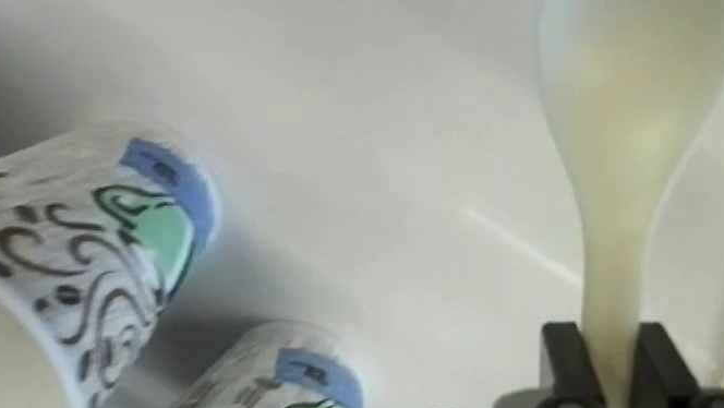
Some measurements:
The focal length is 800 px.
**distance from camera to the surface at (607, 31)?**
The camera is 15.1 centimeters from the surface at (607, 31).

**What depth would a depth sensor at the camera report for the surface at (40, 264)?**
Around 21.2 centimeters.

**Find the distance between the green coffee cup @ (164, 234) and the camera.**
I'd estimate 26.3 centimeters.

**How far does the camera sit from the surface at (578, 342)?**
Depth: 14.9 centimeters.

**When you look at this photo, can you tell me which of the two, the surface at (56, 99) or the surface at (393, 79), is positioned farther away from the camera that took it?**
The surface at (56, 99), it's more distant.

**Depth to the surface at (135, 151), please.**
Estimated at 27.6 centimeters.

